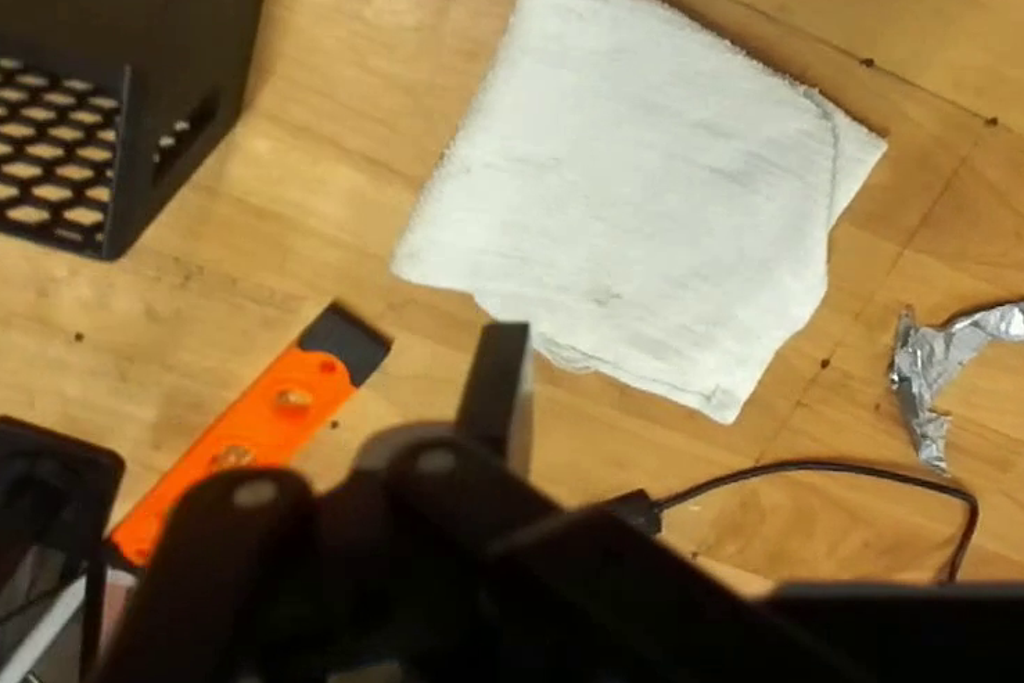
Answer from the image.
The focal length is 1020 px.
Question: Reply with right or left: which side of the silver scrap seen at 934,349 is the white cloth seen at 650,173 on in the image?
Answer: left

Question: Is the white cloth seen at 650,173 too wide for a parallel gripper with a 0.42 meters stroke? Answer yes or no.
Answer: No

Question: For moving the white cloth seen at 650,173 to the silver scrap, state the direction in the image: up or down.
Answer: down

